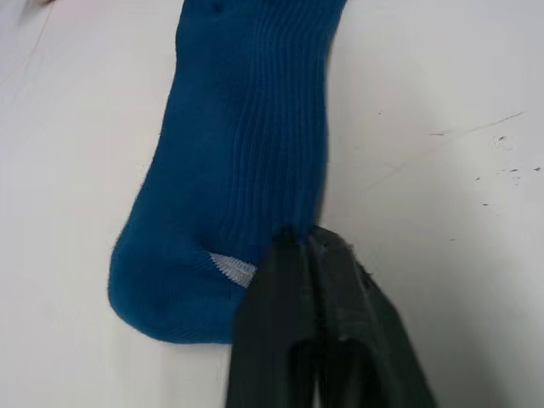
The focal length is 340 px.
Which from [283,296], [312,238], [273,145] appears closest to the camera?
[283,296]

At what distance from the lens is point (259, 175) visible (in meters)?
0.107

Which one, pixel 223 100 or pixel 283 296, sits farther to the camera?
pixel 223 100

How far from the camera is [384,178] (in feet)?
0.326

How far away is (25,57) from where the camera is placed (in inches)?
14.13

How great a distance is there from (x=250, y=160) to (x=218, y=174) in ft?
0.039

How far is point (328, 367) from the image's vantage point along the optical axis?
61mm

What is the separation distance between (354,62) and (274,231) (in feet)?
0.223

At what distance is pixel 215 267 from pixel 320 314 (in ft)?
0.146

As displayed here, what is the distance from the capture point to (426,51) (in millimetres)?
110

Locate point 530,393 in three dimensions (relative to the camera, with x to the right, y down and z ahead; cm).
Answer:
(5.3, 3.9, 6.8)

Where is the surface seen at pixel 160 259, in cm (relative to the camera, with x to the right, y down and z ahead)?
(-3.4, 1.8, 10.4)

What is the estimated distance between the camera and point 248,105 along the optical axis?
120 mm

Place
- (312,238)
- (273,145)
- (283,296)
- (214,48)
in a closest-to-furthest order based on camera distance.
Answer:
(283,296), (312,238), (273,145), (214,48)

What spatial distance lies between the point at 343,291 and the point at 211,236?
0.051m

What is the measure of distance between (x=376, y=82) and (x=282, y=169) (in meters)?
0.044

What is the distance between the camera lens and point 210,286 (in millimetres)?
98

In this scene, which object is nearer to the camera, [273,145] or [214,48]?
[273,145]

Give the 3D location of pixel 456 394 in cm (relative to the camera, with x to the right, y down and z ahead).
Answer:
(4.0, 4.2, 7.2)

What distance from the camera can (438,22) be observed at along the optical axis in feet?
0.369

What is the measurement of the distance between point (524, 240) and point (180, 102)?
0.415ft

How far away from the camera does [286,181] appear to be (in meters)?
0.104
